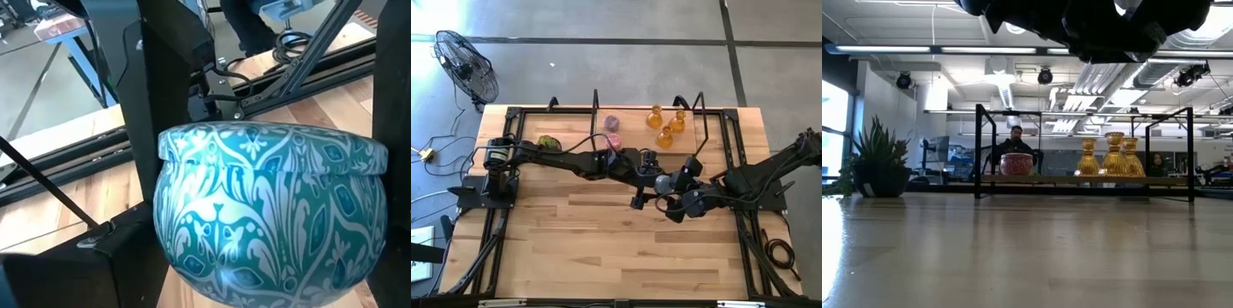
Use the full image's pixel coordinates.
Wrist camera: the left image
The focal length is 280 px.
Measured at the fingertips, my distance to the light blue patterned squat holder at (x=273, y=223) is 4.8 centimetres.
